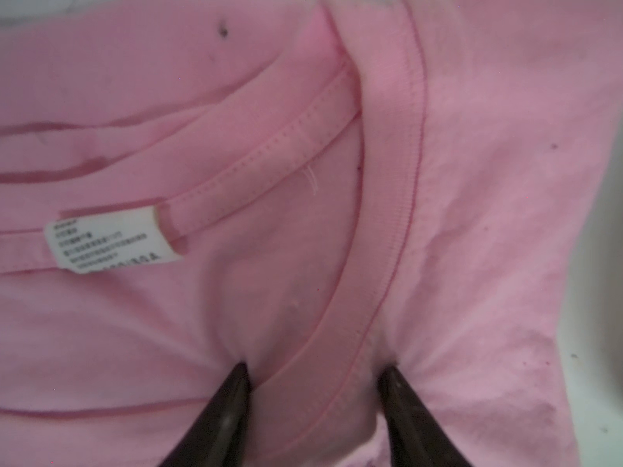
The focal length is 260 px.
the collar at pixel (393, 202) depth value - 79 millimeters.
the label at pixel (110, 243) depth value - 81 millimeters.
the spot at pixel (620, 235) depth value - 86 millimeters.
